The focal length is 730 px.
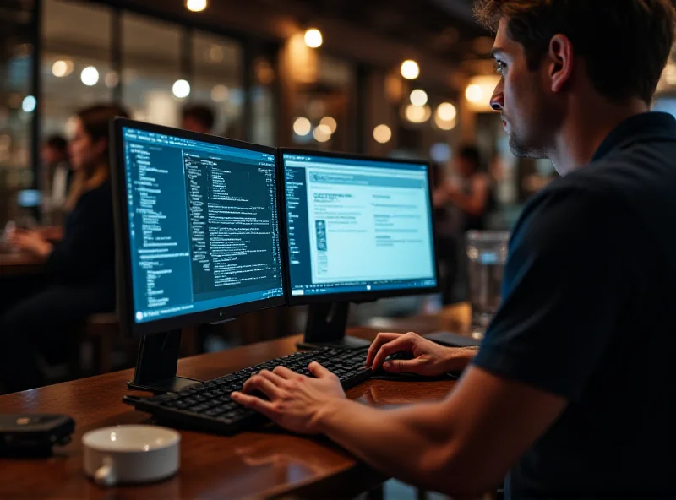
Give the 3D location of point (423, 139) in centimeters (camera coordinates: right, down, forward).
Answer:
(139, -179, 1191)

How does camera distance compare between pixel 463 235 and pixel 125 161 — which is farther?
pixel 463 235

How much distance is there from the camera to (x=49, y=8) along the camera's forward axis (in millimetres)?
8852

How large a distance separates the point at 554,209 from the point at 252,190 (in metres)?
0.74

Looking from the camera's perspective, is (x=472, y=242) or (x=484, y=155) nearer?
(x=472, y=242)

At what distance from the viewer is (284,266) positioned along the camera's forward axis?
162 centimetres

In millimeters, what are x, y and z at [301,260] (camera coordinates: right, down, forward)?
(-84, 24, 1678)

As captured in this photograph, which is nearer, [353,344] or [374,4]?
[353,344]

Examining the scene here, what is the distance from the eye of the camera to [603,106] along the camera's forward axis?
41.8 inches

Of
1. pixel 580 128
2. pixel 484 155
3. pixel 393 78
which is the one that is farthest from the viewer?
pixel 484 155

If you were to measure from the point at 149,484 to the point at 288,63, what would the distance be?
7.13m

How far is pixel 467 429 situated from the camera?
88 cm

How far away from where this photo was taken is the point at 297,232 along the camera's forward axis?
65.7 inches

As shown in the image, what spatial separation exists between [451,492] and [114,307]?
274 centimetres

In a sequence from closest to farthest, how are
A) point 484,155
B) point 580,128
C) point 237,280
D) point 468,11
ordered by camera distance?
1. point 580,128
2. point 237,280
3. point 468,11
4. point 484,155

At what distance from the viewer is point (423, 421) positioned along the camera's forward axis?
92 centimetres

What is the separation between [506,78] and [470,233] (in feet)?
5.26

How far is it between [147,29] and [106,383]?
8.85m

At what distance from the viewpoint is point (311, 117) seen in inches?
414

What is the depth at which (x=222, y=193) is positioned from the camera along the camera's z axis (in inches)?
54.2

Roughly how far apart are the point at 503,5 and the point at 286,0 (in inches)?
262

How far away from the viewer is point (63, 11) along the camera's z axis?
885cm

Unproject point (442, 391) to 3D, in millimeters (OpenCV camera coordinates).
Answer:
(195, 265, 1375)
